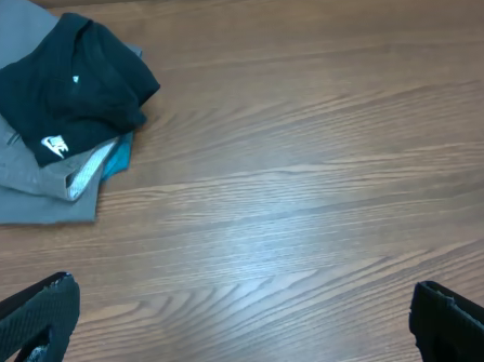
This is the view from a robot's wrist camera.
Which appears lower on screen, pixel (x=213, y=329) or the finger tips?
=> pixel (x=213, y=329)
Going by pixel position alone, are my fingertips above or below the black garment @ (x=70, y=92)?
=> below
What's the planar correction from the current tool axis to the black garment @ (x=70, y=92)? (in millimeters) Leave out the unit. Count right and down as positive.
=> [-231, 40]
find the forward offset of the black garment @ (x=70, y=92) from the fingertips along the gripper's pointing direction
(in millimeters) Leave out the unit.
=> 384
